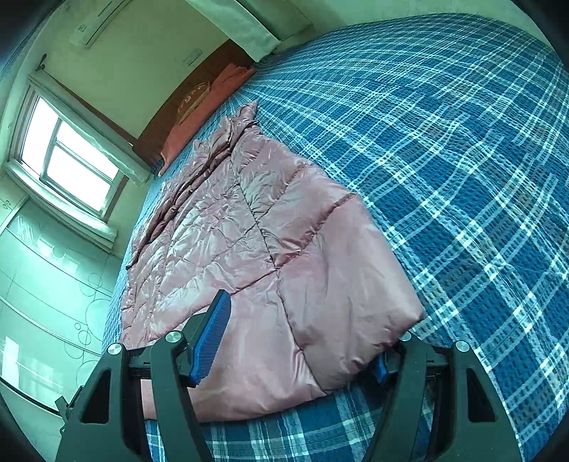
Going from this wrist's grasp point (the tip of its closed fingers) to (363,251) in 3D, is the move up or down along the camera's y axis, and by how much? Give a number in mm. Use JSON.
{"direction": "up", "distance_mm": 30}

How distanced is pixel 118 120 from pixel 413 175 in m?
2.338

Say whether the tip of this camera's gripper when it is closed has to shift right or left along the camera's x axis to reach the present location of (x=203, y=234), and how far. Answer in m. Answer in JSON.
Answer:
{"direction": "left", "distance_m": 0.100}

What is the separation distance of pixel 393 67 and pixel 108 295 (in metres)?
2.770

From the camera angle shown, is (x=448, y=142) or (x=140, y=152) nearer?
(x=448, y=142)

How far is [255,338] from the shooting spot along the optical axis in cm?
11.7

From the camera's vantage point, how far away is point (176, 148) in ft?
4.271

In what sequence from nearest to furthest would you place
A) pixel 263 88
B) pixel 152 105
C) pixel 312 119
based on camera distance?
pixel 312 119 → pixel 263 88 → pixel 152 105

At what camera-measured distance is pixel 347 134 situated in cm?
20.0

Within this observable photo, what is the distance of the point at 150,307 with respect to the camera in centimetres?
25.5

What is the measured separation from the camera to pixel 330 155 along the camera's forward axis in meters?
0.201

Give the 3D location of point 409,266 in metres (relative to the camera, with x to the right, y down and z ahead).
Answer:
(0.069, 0.016, 0.110)

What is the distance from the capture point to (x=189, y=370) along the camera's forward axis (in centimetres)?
6.3

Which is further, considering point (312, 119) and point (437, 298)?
point (312, 119)

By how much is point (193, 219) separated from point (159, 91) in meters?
1.943

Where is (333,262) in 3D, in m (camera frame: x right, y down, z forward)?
(0.024, 0.012, 0.113)

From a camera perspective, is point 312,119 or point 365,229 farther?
point 312,119

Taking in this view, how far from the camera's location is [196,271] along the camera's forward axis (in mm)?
209

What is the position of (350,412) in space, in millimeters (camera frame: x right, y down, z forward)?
(33, 92, 84)

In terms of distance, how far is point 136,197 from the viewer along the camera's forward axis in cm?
186.5

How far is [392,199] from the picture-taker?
136 mm

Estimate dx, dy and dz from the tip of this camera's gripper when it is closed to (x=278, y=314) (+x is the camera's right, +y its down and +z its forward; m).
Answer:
(-0.007, 0.008, -0.008)

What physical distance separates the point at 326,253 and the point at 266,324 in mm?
54

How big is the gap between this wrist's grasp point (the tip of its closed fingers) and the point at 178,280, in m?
0.158

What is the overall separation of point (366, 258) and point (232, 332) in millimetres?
93

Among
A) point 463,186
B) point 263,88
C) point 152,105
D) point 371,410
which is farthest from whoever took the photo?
point 152,105

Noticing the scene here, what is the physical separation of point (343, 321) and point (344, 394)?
0.154 feet
